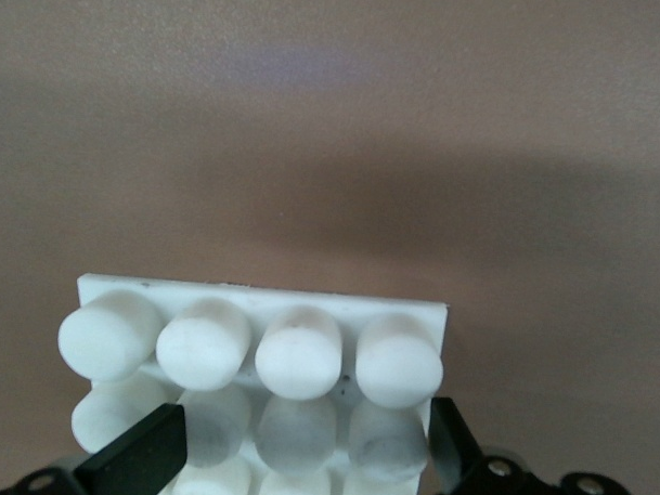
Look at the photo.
> Report the depth value at the spot at pixel (348, 402).
A: 7.9 cm
B: 14.8 cm
B
> The spot at pixel (348, 402) is how far from the spot at pixel (600, 366)?
A: 9.2 cm
B: 23.3 cm
C: 37.0 cm
D: 14.7 cm
A
> From the camera, how far is the spot at pixel (359, 233)?
A: 6.6 cm
B: 29.4 cm
C: 14.0 cm
D: 3.1 cm
C
> From the camera's point of view, is the spot at pixel (356, 27) more than 5 cm away?
A: No
B: Yes
B
